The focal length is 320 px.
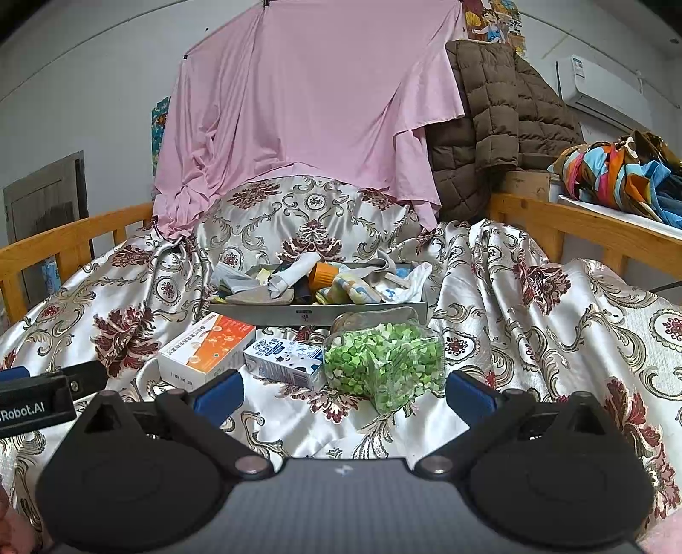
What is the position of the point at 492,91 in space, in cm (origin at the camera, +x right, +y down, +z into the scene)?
(42.2, -58.9, 69.3)

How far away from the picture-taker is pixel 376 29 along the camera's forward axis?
1004 mm

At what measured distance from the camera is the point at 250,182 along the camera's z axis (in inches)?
38.02

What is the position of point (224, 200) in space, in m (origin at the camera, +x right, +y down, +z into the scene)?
(-0.379, -0.299, 0.906)

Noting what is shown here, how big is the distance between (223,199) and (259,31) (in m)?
0.852

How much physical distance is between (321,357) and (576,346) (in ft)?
1.072

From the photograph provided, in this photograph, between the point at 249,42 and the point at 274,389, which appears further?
the point at 249,42

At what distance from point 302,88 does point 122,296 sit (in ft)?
3.553

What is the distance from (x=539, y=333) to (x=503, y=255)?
0.267 metres

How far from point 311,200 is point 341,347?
59.8 centimetres

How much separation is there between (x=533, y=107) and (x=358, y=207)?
68.1 cm

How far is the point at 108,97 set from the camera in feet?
3.322

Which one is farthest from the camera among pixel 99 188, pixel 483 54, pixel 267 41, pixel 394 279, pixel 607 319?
pixel 99 188

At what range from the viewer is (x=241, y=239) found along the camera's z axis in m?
0.759

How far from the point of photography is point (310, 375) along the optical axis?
0.357 metres

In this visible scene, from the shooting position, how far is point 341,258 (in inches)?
31.38

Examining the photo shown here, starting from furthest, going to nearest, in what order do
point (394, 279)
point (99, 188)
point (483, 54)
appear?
point (99, 188) > point (483, 54) > point (394, 279)

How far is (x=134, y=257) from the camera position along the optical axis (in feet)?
1.918

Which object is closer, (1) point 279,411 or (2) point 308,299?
(1) point 279,411

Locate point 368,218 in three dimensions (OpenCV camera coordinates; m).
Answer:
(0.060, -0.210, 0.829)

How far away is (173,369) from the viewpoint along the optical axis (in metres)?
0.324

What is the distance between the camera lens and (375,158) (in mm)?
1159
